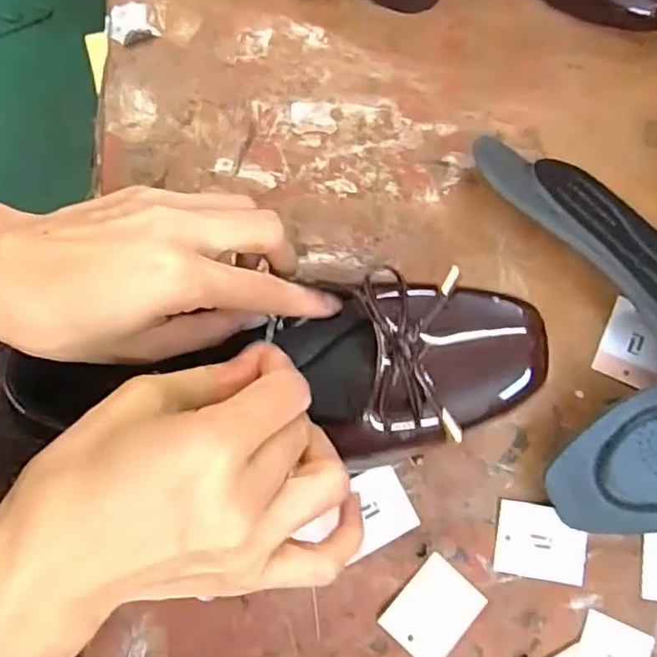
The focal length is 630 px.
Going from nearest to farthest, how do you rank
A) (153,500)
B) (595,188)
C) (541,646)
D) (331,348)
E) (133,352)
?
(153,500) → (133,352) → (331,348) → (541,646) → (595,188)

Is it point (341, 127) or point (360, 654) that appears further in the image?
point (341, 127)

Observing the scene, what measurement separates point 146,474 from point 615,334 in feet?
0.98

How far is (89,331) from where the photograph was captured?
247mm

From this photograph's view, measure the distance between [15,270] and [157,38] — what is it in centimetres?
23.4

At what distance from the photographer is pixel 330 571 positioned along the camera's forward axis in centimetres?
22.6

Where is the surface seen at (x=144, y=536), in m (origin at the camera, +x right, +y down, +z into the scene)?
(-0.060, 0.067, 0.205)

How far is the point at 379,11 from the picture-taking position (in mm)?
419

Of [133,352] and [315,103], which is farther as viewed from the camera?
[315,103]

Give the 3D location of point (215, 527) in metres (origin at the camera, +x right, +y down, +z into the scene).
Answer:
(-0.036, 0.064, 0.201)

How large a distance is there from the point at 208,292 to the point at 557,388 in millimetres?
231

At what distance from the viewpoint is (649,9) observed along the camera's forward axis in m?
0.39

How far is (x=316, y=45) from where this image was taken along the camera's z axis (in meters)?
0.41

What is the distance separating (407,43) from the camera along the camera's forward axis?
0.42 metres

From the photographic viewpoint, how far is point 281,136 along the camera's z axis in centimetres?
40.5

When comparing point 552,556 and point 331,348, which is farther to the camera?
point 552,556

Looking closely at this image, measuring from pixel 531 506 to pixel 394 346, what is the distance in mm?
168

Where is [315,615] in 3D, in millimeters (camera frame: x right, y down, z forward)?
(-7, 162, 356)

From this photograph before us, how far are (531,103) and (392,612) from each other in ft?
1.07

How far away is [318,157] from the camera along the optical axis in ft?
1.32

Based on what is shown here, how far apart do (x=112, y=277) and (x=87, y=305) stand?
0.050 feet

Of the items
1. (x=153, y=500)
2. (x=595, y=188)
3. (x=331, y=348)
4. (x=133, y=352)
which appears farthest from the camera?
(x=595, y=188)

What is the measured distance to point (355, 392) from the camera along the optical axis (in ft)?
0.98
